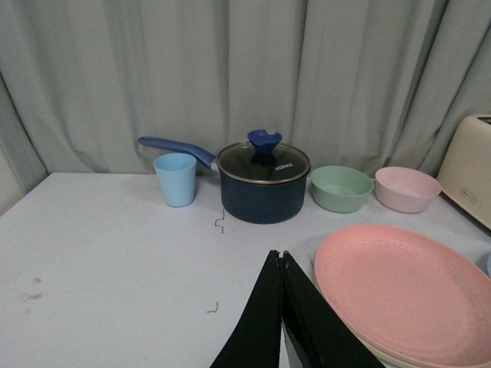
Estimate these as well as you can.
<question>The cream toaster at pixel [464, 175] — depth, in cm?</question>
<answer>~57.3 centimetres.</answer>
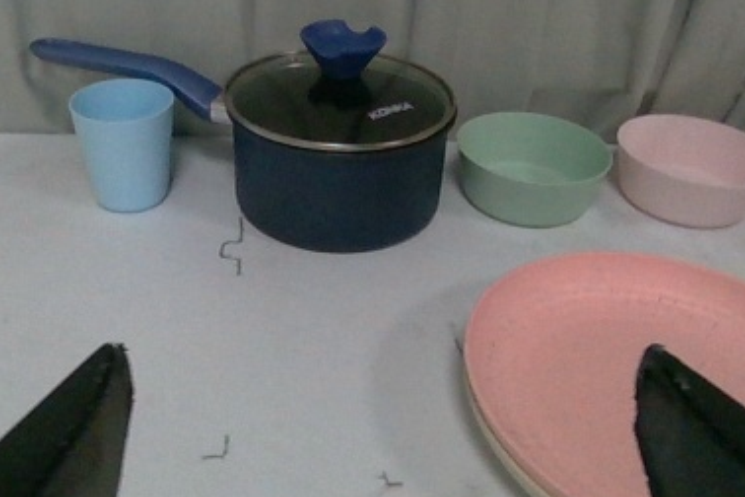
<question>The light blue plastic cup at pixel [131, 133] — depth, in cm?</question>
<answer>~55.2 centimetres.</answer>
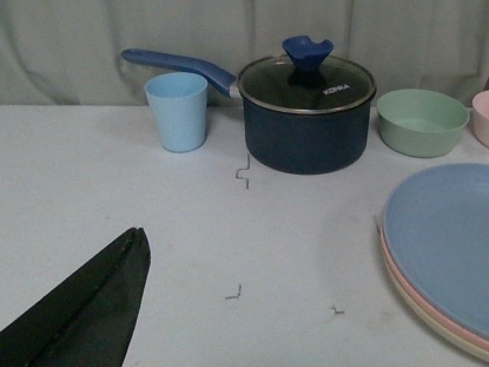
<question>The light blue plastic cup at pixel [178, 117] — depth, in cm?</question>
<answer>~56.2 centimetres.</answer>
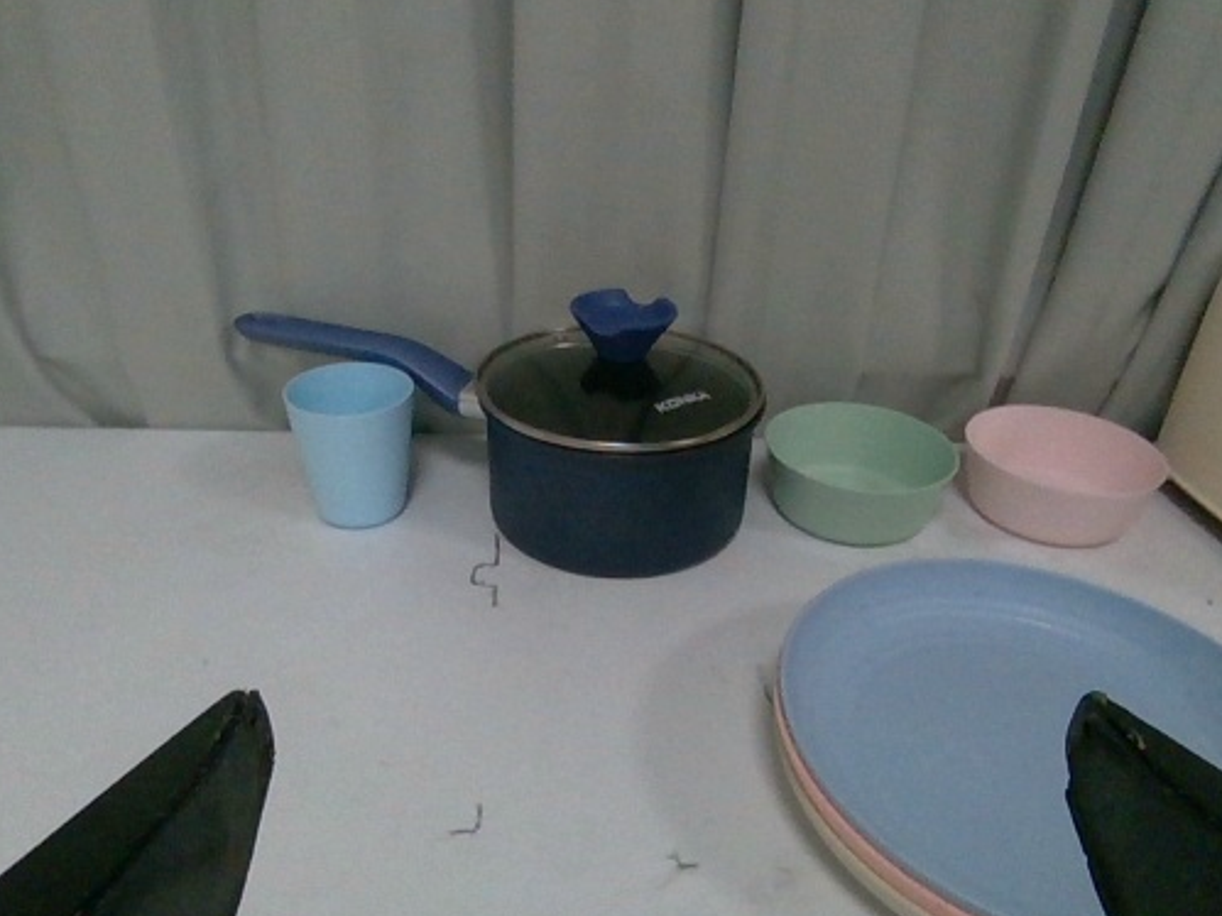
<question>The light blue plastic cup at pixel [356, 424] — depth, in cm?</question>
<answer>~54.8 centimetres.</answer>
